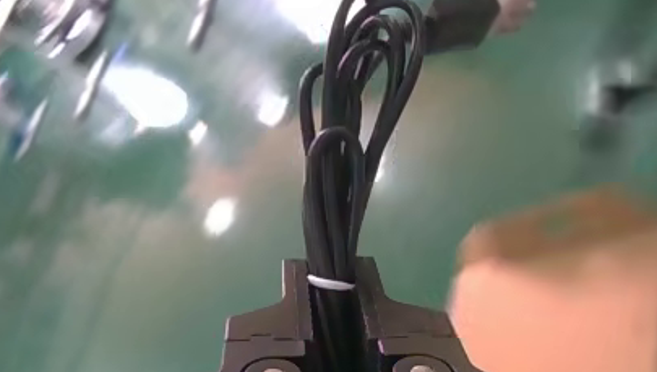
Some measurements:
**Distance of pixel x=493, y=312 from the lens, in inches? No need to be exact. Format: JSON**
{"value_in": 24}

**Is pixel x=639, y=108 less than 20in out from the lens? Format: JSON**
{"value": false}

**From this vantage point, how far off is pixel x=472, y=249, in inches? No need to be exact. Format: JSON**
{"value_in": 26}

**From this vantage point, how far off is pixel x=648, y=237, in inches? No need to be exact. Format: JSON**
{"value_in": 20}

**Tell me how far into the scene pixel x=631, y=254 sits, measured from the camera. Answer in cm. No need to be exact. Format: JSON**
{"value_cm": 52}

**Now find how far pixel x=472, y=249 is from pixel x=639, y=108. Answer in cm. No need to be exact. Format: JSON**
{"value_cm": 19}

